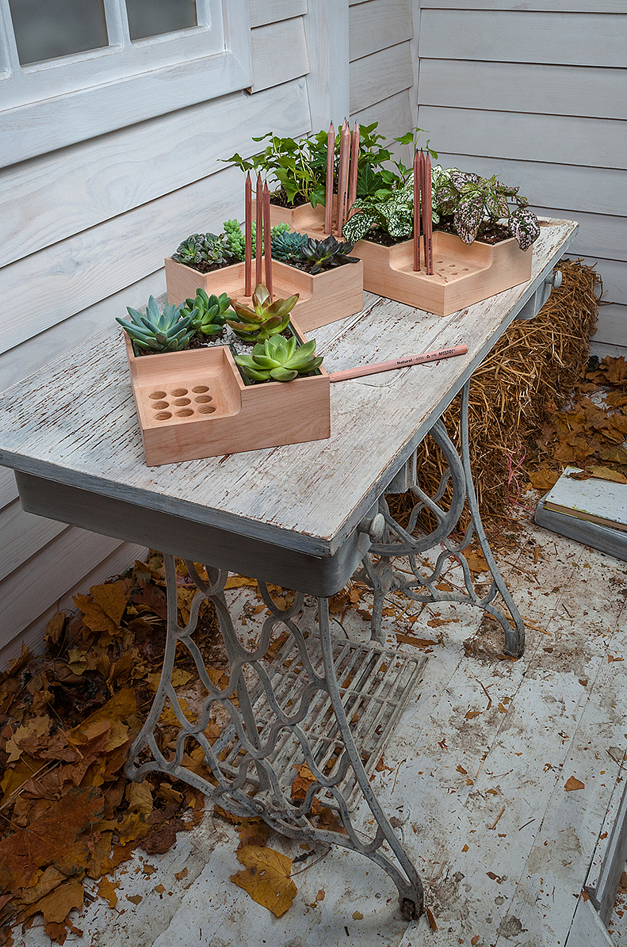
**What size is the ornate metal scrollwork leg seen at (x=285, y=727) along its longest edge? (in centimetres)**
Around 61 cm long.

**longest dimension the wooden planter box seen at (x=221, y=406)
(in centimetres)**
Best guess, 21 cm.

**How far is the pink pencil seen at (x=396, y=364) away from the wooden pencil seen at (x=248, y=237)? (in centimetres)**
25 cm or so.

